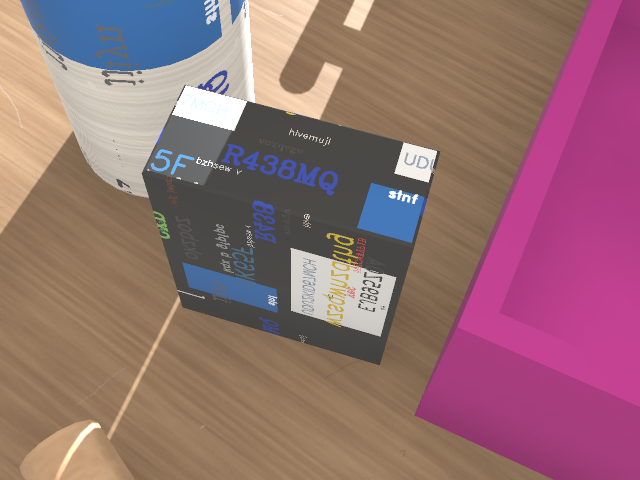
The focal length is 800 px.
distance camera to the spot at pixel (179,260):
234 millimeters
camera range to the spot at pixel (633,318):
269 millimeters
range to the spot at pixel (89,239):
280 millimeters
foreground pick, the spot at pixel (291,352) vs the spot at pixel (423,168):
the spot at pixel (423,168)
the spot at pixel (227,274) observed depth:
233 millimeters
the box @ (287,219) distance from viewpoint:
194 millimeters
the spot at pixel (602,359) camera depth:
185 millimeters
